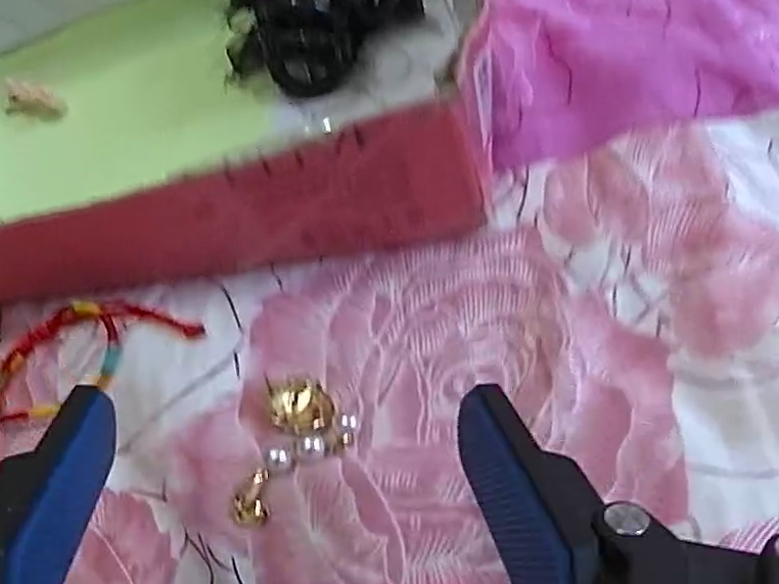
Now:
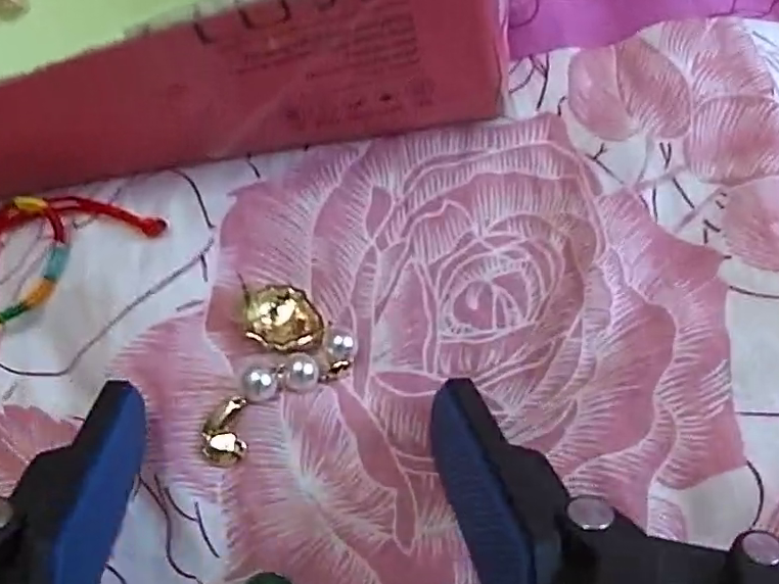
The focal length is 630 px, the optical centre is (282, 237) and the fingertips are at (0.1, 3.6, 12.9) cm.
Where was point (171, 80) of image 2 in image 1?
[205, 212]
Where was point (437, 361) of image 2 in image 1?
[428, 434]
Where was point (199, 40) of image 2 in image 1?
[228, 183]
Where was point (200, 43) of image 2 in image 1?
[229, 186]
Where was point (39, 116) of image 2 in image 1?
[90, 236]
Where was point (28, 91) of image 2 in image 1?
[82, 219]
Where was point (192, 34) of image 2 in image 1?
[223, 179]
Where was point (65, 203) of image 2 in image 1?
[116, 308]
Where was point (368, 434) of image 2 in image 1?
[366, 493]
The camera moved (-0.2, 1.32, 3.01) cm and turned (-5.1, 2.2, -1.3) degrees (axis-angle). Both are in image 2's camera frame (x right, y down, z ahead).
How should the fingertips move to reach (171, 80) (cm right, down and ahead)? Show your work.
In image 1: (205, 212)
Lens distortion: too large to triangulate
Estimated depth ~ 13.7 cm
Right of the camera = (x - centre x) * depth / focal length = (171 - 282) * 13.7 / 630 = -2.4 cm
Down from the camera = (y - centre y) * depth / focal length = (80 - 237) * 13.7 / 630 = -3.4 cm
From the fingertips = (right, down, depth) - fingertips = (-2.4, -3.4, 13.7) - (0.1, 3.6, 12.9) = (-2.5, -7.0, 0.8) cm
Would the fingertips close on that exact spot? no
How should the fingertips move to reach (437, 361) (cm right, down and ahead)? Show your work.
In image 1: (428, 434)
Lens distortion: too large to triangulate
Estimated depth ~ 11.8 cm
Right of the camera = (x - centre x) * depth / focal length = (437 - 282) * 11.8 / 630 = 2.9 cm
Down from the camera = (y - centre y) * depth / focal length = (361 - 237) * 11.8 / 630 = 2.3 cm
From the fingertips = (right, down, depth) - fingertips = (2.9, 2.3, 11.8) - (0.1, 3.6, 12.9) = (2.8, -1.3, -1.1) cm
Would the fingertips close on that exact spot? maybe
